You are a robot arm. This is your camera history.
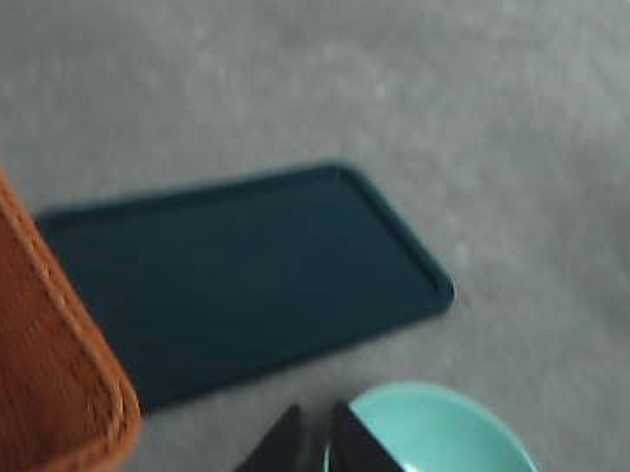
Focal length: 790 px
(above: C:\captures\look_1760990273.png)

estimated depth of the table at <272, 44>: 77.2cm
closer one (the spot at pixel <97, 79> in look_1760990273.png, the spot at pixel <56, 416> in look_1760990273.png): The spot at pixel <56, 416> in look_1760990273.png
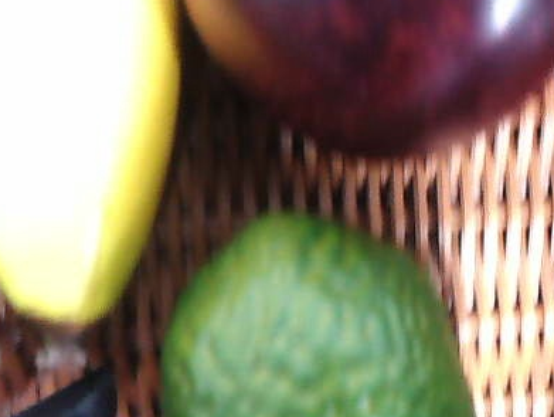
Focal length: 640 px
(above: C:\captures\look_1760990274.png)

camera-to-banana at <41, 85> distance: 10.6cm
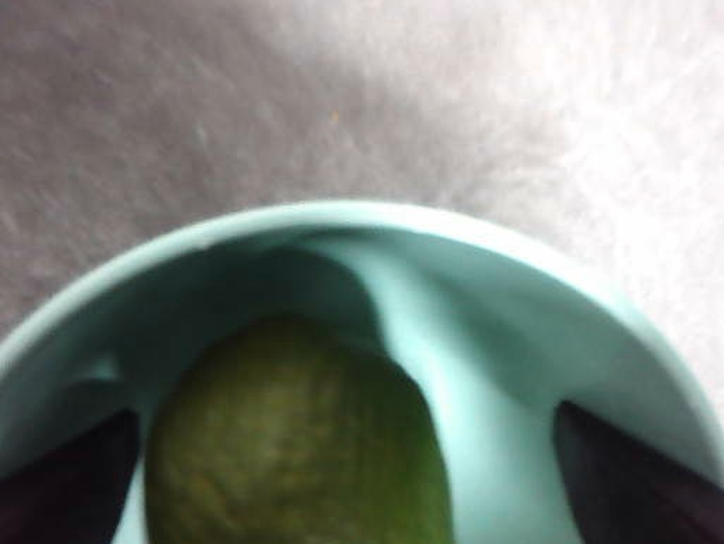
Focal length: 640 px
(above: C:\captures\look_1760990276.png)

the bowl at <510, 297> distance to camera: 12.5cm
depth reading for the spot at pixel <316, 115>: 14.5cm
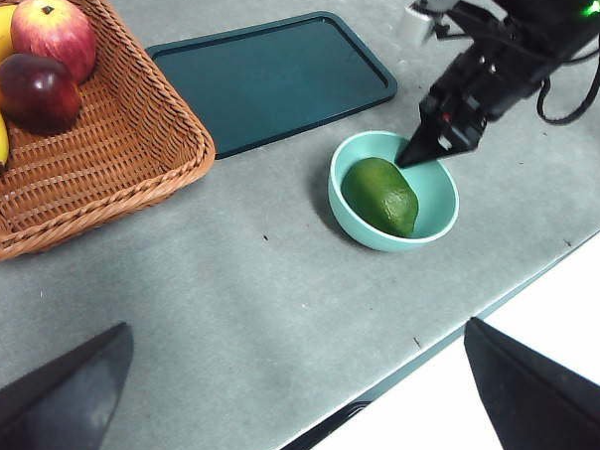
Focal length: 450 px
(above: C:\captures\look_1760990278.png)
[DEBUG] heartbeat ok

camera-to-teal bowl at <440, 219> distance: 40.8cm
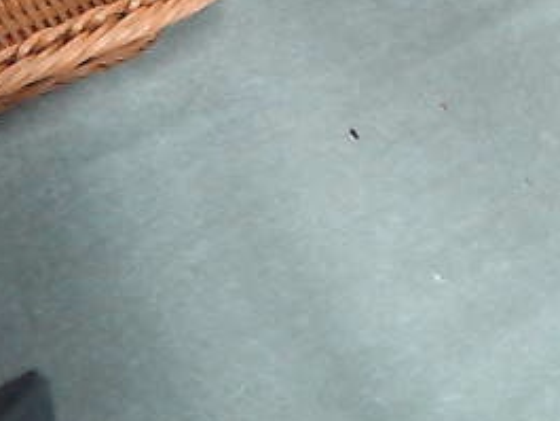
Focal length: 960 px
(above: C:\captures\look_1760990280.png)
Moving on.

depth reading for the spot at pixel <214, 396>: 35.0cm
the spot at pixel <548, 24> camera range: 43.4cm
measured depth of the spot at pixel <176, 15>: 34.9cm
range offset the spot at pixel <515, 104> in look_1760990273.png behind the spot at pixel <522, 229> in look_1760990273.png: 15.3cm
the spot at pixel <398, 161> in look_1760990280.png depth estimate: 39.6cm
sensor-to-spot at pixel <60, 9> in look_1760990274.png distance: 10.4cm
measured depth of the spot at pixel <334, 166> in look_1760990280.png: 39.4cm
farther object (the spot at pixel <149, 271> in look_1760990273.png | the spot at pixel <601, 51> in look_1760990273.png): The spot at pixel <601, 51> in look_1760990273.png
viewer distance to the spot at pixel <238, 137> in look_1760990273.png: 65.1cm
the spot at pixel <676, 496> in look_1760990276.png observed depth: 8.7cm
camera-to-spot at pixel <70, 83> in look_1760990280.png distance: 40.2cm
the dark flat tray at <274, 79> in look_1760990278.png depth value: 51.6cm
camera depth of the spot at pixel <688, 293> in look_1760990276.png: 17.1cm
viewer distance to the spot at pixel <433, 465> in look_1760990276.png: 10.7cm
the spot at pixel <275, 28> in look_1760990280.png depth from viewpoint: 42.3cm
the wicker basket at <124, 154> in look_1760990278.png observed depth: 41.3cm
